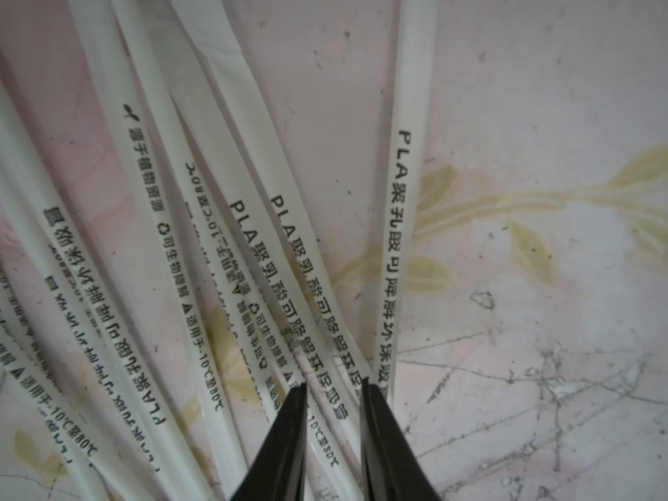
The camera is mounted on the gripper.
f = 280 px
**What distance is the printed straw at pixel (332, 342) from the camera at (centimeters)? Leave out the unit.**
11.5

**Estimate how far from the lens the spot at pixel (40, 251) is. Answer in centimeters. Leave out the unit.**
11.3

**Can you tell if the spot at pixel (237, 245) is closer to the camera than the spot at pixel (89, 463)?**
yes

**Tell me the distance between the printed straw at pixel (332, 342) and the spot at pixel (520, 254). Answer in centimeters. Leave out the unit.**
7.8

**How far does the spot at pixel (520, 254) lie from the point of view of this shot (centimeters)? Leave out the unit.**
10.3

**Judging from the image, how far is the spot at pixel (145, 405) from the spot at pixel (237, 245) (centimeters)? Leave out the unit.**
8.2

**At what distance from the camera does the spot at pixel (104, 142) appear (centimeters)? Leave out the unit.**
10.2

